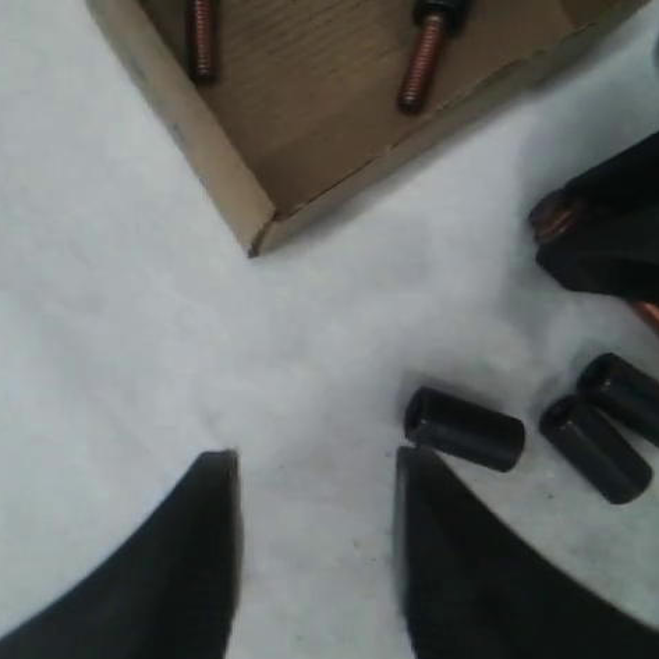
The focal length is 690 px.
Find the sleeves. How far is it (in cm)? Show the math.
Position in the image: (463, 428)
Edges: (405, 410), (523, 449)
Size in pixels = sqrt((523 - 405)^2 + (449 - 410)^2) = 124 px
Real size: about 3.8 cm
Depth = focal length * real size / size in pixels = 690 * 3.8 / 124 = 21.1 cm
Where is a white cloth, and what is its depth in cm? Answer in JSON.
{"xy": [32, 350], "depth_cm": 20.5}
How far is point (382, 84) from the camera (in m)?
0.234
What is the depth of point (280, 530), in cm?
21.5
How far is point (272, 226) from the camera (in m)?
0.186
